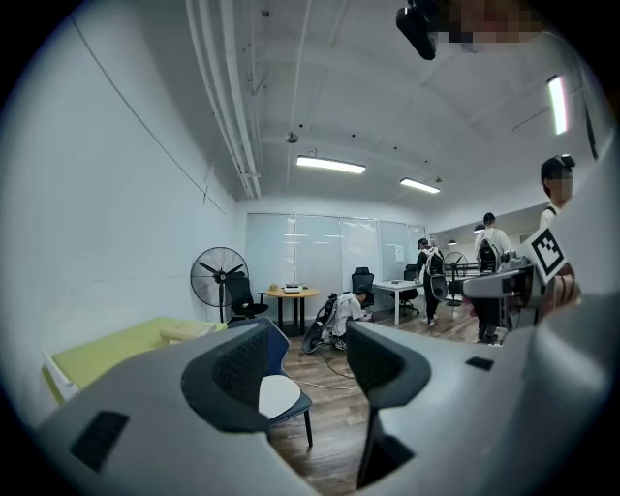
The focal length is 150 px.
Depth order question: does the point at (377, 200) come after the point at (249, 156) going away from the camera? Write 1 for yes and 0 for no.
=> 1
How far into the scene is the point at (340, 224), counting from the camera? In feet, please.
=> Roughly 12.1 feet from the viewpoint.
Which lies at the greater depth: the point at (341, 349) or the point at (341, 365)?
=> Farther: the point at (341, 349)
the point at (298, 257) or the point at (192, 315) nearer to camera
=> The closer one is the point at (192, 315).
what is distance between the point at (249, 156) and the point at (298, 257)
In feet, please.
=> About 7.5 feet, straight-line.
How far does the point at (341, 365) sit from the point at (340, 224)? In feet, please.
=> About 10.0 feet apart.
